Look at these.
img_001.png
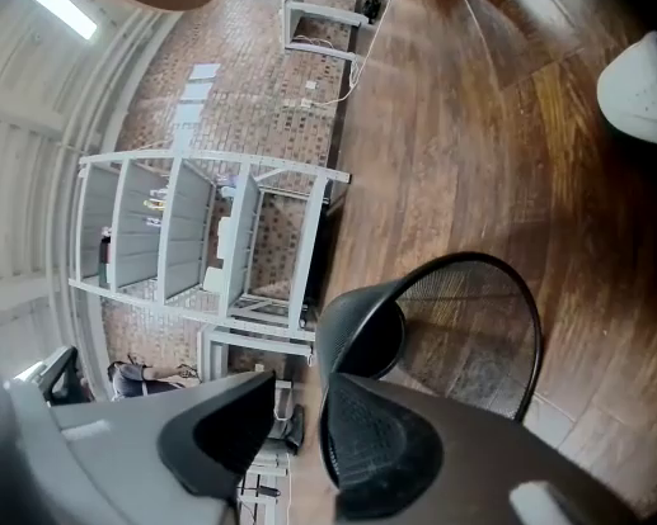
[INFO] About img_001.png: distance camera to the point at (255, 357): 1.62 m
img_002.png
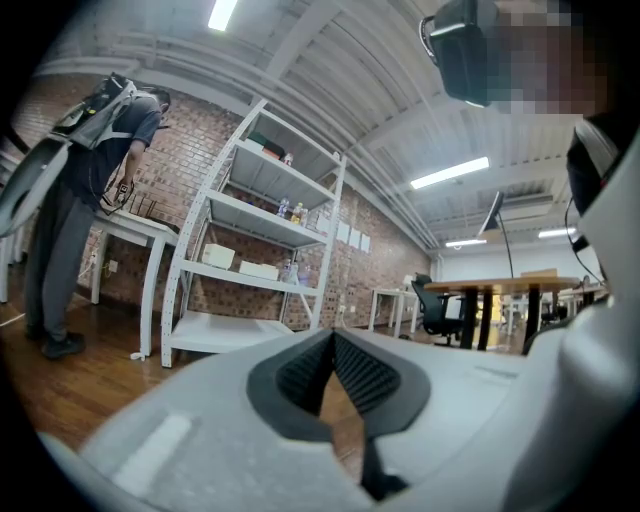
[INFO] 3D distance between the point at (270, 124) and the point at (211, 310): 1.71 m
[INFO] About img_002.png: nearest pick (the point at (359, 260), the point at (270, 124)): The point at (270, 124)
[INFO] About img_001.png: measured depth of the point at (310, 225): 1.03 m
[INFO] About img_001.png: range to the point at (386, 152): 0.63 m
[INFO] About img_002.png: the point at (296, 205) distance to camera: 1.55 m
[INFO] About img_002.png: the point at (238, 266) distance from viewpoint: 1.30 m
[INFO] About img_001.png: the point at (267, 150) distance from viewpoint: 1.48 m
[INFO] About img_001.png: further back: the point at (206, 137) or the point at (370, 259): The point at (206, 137)
